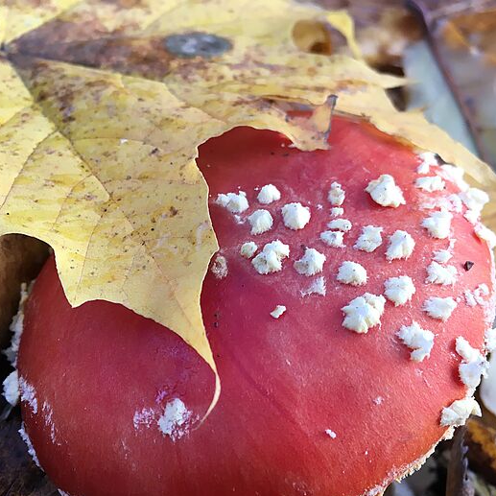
> Depth of the fly agaric mushroom from the viewer? No need to be exact.
15 centimeters
